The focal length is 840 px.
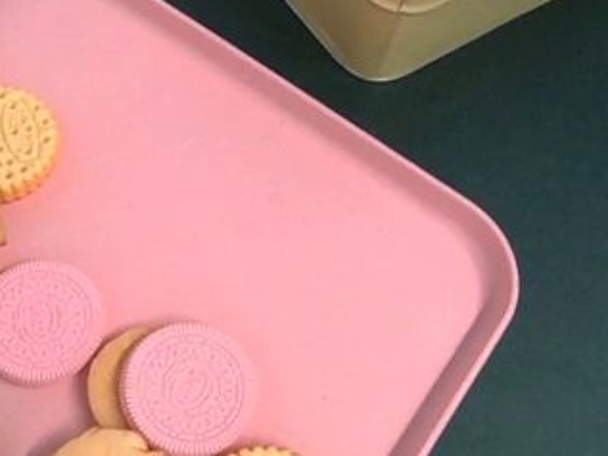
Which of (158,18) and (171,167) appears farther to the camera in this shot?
(158,18)

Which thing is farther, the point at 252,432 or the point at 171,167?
the point at 171,167

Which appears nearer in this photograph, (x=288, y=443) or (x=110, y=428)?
(x=110, y=428)

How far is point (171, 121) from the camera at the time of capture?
32.8cm

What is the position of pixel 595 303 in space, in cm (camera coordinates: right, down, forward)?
(10.8, 2.8, 33.0)

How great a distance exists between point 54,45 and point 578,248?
8.83 inches

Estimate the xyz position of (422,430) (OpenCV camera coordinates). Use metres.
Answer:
(0.039, 0.067, 0.286)

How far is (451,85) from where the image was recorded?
0.364 meters

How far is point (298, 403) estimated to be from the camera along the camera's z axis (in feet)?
0.947

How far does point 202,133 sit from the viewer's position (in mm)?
328

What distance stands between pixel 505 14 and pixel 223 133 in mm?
139

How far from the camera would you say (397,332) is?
30.7 centimetres

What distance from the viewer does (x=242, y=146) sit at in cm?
32.8

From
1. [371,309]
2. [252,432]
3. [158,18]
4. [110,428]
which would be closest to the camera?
[110,428]

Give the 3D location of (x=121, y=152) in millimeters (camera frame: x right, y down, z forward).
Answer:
(-71, -29, 318)

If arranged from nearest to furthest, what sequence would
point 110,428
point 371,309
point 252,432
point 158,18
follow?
point 110,428
point 252,432
point 371,309
point 158,18

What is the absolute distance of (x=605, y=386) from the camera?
0.316 metres

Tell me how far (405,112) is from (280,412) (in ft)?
0.456

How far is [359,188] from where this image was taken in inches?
12.96

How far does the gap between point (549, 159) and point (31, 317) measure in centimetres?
21.6

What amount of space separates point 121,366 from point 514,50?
222 millimetres

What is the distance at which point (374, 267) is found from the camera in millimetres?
316

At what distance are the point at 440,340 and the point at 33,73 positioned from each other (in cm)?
18.8
